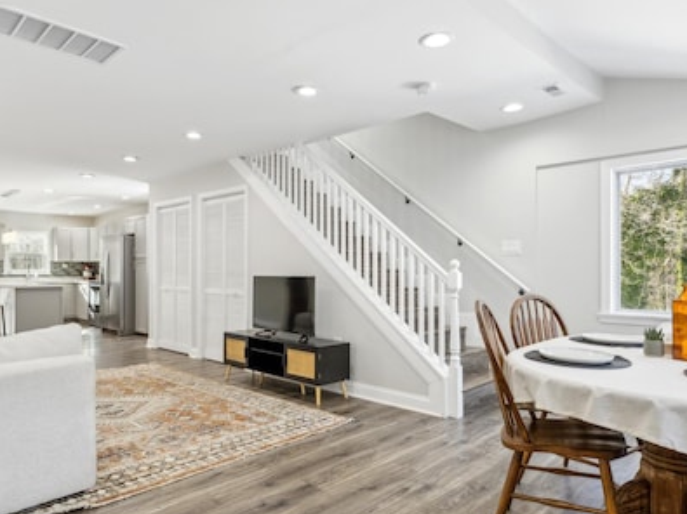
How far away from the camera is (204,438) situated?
3300mm

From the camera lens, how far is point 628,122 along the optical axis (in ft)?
13.9

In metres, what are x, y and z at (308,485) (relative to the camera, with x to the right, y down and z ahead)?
(-0.19, 1.23, 2.67)

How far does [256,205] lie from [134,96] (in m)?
2.17

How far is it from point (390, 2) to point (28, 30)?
191 centimetres

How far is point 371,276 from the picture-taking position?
4.81m

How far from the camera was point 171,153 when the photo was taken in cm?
551

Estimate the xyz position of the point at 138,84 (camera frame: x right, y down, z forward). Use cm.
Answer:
(-144, -121, 345)

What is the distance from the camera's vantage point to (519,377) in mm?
2072

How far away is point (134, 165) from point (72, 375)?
426 cm

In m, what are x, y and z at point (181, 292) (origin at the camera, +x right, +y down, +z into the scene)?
(-2.22, 0.49, 6.70)

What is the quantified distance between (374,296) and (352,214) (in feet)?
2.76

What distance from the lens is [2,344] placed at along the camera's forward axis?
233 centimetres

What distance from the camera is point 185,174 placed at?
6.59 metres

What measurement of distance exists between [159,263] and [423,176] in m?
3.89

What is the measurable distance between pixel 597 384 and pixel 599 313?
114 inches

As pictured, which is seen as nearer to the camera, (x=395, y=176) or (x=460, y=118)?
(x=460, y=118)

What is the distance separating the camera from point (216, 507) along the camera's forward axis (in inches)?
93.5

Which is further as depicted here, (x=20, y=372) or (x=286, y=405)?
(x=286, y=405)

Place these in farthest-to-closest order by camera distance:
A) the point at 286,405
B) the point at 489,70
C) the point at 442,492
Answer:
the point at 286,405, the point at 489,70, the point at 442,492

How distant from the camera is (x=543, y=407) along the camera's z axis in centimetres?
193

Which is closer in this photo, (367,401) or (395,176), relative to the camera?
(367,401)

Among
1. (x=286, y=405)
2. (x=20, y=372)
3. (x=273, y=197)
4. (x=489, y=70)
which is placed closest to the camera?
(x=20, y=372)
